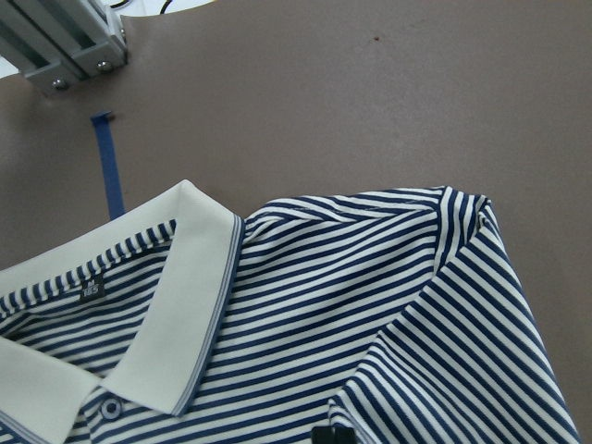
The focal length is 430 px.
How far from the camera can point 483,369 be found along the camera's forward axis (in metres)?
0.196

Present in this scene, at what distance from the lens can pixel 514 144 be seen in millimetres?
237

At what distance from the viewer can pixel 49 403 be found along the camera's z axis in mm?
229

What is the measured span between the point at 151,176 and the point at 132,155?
0.067ft

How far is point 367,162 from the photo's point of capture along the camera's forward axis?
0.815 ft

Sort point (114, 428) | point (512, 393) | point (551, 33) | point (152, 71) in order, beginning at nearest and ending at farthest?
1. point (512, 393)
2. point (114, 428)
3. point (551, 33)
4. point (152, 71)

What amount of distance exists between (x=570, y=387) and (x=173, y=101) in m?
0.274

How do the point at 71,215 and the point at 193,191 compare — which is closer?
the point at 193,191

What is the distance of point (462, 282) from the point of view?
8.02 inches

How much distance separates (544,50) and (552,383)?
0.185m

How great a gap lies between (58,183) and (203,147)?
9.9 centimetres

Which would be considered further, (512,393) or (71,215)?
(71,215)

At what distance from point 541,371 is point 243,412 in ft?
0.462

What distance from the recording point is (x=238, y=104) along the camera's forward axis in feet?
0.897

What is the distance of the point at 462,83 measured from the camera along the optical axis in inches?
9.92

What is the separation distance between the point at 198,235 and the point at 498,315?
156mm

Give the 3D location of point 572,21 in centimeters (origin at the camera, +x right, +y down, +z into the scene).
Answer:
(16.3, -11.8, 25.1)

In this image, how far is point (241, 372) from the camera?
221 mm

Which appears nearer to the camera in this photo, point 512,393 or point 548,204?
point 512,393

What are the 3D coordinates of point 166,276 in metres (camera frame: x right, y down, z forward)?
(-0.072, 0.031, 0.236)

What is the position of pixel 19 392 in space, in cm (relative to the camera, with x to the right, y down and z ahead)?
(-15.2, 9.4, 23.3)

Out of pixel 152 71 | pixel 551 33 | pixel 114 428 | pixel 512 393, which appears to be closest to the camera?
pixel 512 393

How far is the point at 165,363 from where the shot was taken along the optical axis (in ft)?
0.737
